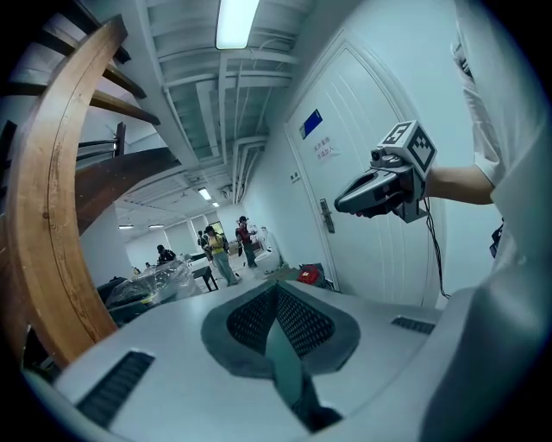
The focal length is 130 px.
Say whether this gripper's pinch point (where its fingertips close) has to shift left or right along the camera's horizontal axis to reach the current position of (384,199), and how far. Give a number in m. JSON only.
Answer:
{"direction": "right", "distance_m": 0.156}

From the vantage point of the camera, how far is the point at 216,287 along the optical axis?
2.45m

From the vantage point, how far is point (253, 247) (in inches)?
164.83

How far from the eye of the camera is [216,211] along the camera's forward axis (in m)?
4.80

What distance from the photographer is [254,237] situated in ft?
14.50

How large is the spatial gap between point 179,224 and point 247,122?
5.24m

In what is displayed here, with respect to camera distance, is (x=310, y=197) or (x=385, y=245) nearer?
(x=385, y=245)

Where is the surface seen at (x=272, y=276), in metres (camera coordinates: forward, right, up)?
(2.762, -0.097, -1.320)

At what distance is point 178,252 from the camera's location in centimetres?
474.7

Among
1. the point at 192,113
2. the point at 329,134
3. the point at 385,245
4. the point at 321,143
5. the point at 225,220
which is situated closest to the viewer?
the point at 385,245

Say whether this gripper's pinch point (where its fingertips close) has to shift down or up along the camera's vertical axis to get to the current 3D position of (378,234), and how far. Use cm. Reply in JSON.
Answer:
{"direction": "down", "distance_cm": 6.3}

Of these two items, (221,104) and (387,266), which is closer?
(387,266)

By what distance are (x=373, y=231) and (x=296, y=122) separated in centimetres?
117.8

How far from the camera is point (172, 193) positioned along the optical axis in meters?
2.60

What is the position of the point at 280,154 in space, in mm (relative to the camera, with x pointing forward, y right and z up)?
(1604, 56, 833)

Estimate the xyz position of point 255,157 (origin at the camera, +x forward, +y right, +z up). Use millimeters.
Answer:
(2242, -379, 1100)

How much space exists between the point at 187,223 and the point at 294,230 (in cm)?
507.8

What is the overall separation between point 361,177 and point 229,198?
444.0 cm

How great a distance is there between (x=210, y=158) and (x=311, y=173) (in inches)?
68.08

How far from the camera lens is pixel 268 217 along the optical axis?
313.3cm

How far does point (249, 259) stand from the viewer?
3841 mm

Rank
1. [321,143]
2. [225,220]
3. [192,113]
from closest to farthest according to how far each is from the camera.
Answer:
[321,143] < [192,113] < [225,220]

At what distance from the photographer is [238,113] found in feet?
4.26

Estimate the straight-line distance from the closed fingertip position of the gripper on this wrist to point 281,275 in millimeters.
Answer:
2687

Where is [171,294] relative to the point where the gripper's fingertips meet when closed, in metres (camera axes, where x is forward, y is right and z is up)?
(0.434, -0.593, -0.376)

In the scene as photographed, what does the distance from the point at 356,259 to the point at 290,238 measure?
1.39 m

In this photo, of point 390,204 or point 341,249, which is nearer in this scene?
point 390,204
